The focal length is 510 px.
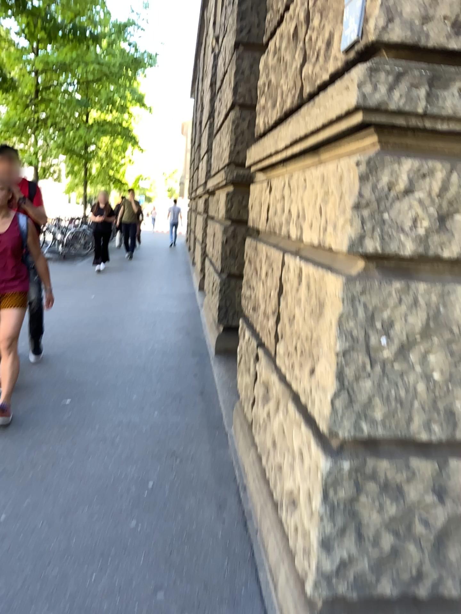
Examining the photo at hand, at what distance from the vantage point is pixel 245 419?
2.84m

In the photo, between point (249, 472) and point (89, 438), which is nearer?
point (249, 472)

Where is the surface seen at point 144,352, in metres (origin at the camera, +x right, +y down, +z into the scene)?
(-0.84, 0.46, 4.94)

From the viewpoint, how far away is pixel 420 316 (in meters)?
1.38

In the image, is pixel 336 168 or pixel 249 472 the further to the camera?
pixel 249 472

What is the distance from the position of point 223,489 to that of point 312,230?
1578mm

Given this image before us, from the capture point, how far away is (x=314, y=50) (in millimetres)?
1721

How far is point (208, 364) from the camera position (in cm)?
474

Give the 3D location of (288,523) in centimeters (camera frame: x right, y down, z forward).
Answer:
(20, 75, 177)

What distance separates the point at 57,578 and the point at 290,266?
1464 mm

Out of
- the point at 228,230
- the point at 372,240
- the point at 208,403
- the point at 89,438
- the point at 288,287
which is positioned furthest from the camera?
the point at 228,230

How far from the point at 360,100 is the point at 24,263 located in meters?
2.81

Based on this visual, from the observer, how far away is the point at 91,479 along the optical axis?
262 cm

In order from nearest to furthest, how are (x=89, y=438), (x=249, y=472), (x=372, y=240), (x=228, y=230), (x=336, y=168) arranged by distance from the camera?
(x=372, y=240)
(x=336, y=168)
(x=249, y=472)
(x=89, y=438)
(x=228, y=230)

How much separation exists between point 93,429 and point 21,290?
1061mm

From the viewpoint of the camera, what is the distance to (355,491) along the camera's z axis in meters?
1.46

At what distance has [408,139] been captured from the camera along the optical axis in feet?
4.42

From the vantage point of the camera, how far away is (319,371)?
4.98ft

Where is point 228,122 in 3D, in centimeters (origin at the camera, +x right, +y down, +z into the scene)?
(-3, -175, 491)

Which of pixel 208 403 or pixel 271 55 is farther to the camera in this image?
pixel 208 403

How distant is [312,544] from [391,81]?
1266 millimetres

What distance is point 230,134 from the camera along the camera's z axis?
190 inches

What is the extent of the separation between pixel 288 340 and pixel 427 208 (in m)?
0.76
